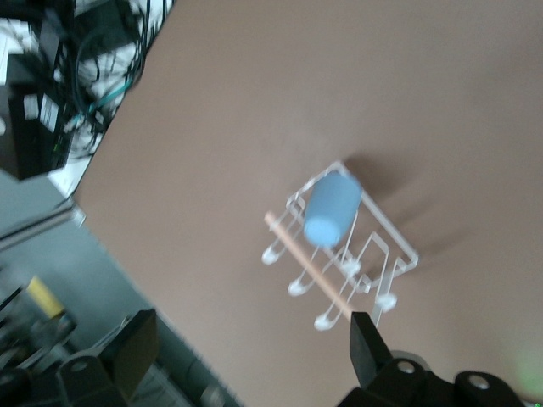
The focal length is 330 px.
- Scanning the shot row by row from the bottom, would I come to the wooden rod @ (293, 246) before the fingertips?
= no
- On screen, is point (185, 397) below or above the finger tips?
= below
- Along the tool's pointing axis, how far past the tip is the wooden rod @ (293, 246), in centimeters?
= 30.5
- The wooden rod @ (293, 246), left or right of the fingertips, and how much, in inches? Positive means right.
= 1.4
